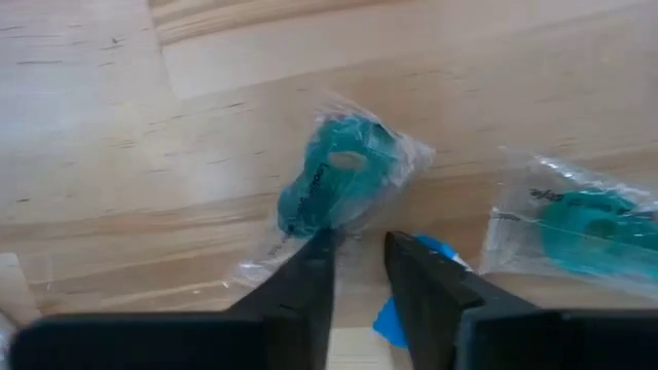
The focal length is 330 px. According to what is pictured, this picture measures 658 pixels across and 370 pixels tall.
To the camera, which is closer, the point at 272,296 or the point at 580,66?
the point at 272,296

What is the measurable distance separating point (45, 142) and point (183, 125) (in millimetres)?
48

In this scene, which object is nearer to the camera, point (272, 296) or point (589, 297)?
point (272, 296)

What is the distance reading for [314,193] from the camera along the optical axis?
0.092m

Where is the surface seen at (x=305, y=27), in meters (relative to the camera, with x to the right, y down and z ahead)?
(-0.008, -0.043, 0.091)

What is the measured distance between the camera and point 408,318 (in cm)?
8.7

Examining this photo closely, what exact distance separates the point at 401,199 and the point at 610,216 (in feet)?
0.196

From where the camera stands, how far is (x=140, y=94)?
0.326 feet

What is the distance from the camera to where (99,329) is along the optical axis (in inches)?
1.35

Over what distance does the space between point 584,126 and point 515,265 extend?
1.70 inches

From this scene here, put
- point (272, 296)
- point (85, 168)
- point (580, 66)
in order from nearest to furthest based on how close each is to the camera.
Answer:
point (272, 296) < point (580, 66) < point (85, 168)

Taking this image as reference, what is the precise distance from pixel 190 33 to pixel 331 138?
50 mm

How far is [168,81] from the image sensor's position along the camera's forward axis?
98 millimetres

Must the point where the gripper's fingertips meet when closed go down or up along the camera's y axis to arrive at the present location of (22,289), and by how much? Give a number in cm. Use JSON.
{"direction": "down", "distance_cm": 1.9}

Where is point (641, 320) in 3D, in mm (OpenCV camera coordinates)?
(32, 14, 35)

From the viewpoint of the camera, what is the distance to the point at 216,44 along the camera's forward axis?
0.094m

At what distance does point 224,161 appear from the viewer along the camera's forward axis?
4.00 inches

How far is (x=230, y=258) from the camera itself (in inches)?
4.27

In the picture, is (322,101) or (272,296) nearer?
(272,296)

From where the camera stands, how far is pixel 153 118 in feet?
0.331

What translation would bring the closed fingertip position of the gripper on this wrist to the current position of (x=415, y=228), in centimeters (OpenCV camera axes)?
(1.2, -0.6, -1.4)

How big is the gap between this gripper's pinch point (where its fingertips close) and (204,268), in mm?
55

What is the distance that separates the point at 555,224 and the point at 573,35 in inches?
2.01

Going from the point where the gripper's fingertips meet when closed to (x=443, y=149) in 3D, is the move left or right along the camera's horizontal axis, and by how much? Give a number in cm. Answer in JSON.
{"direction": "right", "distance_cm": 2.0}

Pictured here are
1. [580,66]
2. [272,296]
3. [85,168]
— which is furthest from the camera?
[85,168]

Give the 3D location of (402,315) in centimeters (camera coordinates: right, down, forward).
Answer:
(1.8, 3.6, 9.2)

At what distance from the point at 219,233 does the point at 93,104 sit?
55 mm
